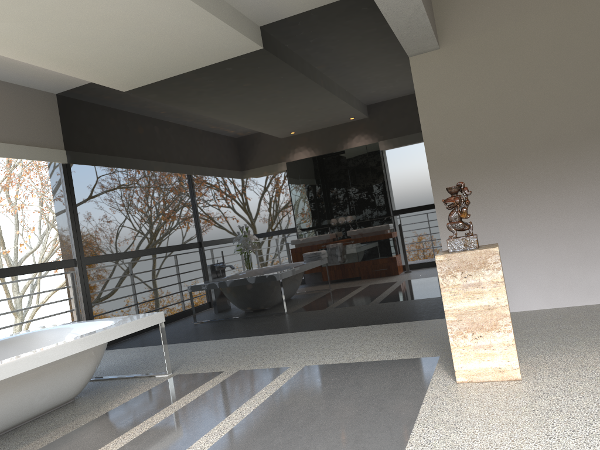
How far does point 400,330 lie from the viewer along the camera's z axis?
437cm

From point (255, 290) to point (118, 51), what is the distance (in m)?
2.55

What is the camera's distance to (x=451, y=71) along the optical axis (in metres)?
4.45

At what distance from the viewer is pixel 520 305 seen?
14.2 feet

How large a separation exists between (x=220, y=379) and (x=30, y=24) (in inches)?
116

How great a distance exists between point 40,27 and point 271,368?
3.07 metres

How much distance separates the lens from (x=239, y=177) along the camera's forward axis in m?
5.21

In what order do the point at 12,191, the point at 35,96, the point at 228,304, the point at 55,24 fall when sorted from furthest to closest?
the point at 12,191 → the point at 35,96 → the point at 228,304 → the point at 55,24

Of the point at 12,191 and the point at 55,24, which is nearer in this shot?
the point at 55,24

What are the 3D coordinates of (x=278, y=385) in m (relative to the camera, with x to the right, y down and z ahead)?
(-0.14, 1.06, 3.34)

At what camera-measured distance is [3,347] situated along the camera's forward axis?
13.3ft

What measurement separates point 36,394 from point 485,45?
425cm

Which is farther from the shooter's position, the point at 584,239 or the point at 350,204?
the point at 350,204

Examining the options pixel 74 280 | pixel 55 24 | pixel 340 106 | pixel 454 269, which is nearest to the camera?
pixel 454 269

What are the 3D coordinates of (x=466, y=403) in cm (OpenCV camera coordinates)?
(80, 88, 249)

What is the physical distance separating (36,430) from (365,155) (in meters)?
3.30

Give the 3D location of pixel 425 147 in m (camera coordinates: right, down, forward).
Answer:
(1.10, -0.63, 4.55)

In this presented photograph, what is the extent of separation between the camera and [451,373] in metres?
2.99

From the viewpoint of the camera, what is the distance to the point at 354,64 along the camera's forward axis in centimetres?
475

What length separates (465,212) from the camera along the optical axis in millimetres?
2873

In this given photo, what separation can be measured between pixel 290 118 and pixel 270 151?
0.37m

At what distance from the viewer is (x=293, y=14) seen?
4.93 metres
